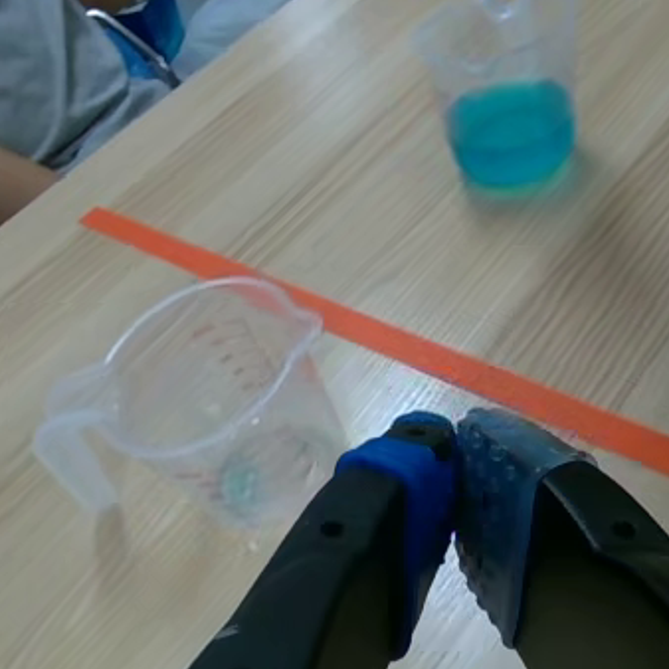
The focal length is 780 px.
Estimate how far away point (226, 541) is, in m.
0.365
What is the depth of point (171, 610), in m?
0.348
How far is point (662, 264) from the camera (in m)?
0.413
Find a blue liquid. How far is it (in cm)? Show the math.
Position in the image: (513, 131)
Edges: (452, 143), (573, 126)
Size in pixels = sqrt((573 - 452)**2 + (143 - 126)**2) = 122 px
Actual size ~ 7.2 cm
Distance from the camera = focal length * actual size / size in pixels = 780 * 7.2 / 122 = 46.0 cm
